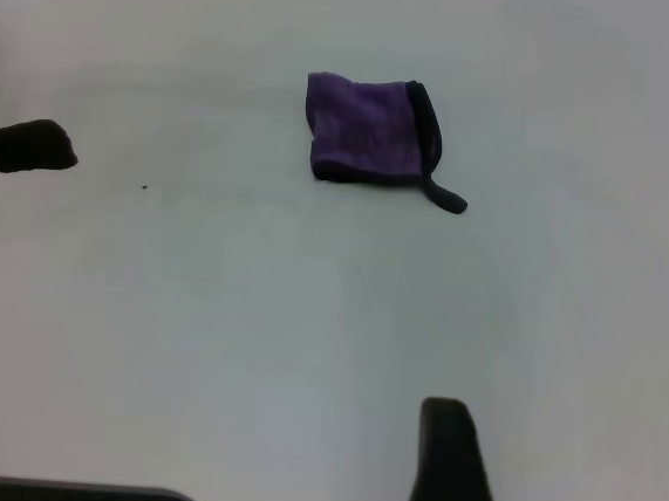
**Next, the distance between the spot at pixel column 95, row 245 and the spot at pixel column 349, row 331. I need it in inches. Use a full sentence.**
The spot at pixel column 95, row 245 and the spot at pixel column 349, row 331 are 8.3 inches apart.

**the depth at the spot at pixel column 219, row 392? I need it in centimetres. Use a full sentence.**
In camera coordinates, the spot at pixel column 219, row 392 has a depth of 49.3 centimetres.

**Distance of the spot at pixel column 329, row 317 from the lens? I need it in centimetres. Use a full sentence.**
The spot at pixel column 329, row 317 lies at roughly 52.7 centimetres from the camera.

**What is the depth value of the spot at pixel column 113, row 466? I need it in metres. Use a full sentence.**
The estimated depth of the spot at pixel column 113, row 466 from the camera is 0.464 metres.

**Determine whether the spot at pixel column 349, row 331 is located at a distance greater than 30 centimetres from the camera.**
Yes.

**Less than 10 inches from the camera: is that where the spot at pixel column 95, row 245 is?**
No.

